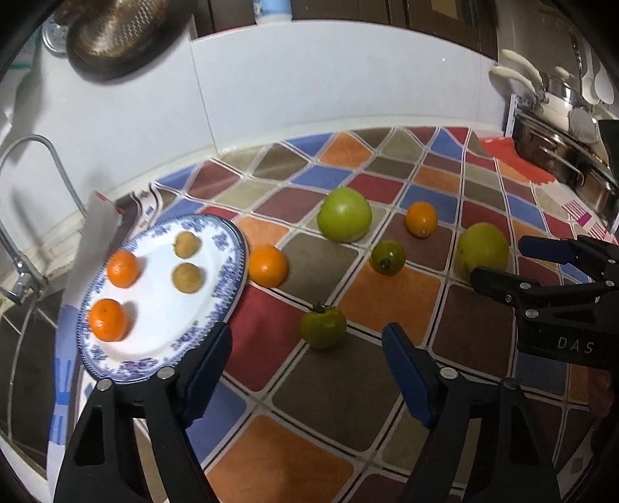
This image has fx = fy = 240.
the depth at the small green tomato located at (323, 326) in millimetres? Answer in JSON.
Answer: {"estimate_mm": 141}
Which is at a greater distance from the camera, point (371, 262) or point (440, 337)? Answer in JSON.
Answer: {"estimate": "point (371, 262)"}
I need the depth offset of point (450, 113) relative to point (197, 104), please. [millimetres] Answer in JSON.
Answer: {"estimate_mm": 102}
